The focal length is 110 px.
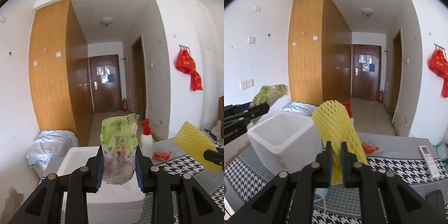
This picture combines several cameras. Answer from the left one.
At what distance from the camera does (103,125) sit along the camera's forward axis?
12.3 cm

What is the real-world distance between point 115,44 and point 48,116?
3.347 m

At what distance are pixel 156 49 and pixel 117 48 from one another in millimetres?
2452

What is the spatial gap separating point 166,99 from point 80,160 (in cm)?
142.9

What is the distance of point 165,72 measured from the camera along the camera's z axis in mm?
1300

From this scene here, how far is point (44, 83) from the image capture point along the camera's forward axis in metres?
1.183

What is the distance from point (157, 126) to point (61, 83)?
163.1cm

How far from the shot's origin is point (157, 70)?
149.1 cm

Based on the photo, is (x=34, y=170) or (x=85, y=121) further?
(x=85, y=121)

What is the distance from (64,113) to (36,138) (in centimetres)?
52.4

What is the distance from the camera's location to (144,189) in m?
0.061

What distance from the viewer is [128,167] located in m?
0.097

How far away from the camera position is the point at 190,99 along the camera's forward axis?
130.2 centimetres

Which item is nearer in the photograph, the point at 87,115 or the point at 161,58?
the point at 161,58

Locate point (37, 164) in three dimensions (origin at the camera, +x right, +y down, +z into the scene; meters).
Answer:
(-0.831, 0.547, 0.882)

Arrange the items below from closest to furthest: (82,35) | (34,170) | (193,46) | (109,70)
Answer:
(34,170) < (193,46) < (82,35) < (109,70)

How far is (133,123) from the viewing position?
129mm

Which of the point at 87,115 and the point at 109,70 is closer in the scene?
the point at 87,115

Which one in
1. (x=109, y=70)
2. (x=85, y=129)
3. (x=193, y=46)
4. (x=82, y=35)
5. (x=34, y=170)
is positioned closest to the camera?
(x=34, y=170)

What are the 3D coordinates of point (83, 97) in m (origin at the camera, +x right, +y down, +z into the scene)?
(-0.577, -0.295, 2.160)

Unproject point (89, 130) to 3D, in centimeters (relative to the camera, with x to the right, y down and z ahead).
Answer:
(-50.6, 40.2, 242.8)

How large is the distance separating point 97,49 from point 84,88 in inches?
76.65

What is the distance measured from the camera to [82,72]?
220.5cm
